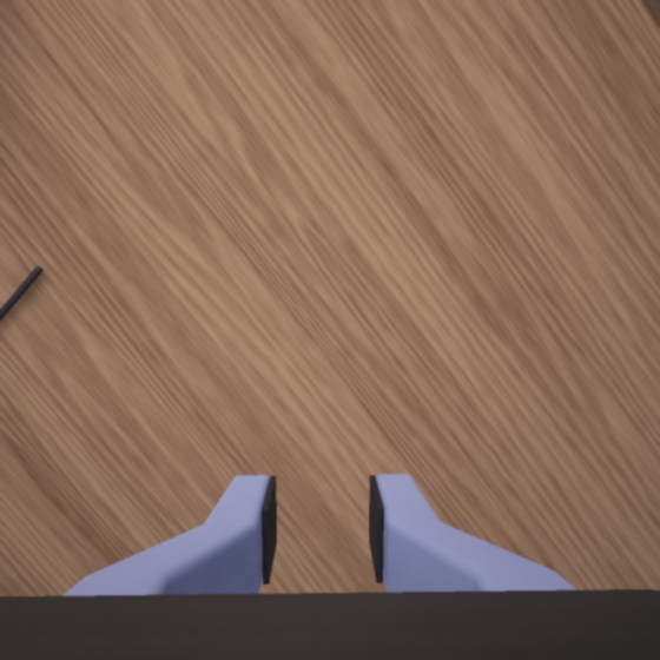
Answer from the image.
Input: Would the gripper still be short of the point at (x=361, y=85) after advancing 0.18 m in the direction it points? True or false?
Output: False
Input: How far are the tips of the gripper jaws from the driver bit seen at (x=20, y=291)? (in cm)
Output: 18.2 cm
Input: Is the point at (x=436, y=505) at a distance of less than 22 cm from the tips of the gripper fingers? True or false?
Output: True
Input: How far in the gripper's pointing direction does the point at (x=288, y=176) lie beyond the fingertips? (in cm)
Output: 9.7 cm
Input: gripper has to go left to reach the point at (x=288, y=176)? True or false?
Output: True
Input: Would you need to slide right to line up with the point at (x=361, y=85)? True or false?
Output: True
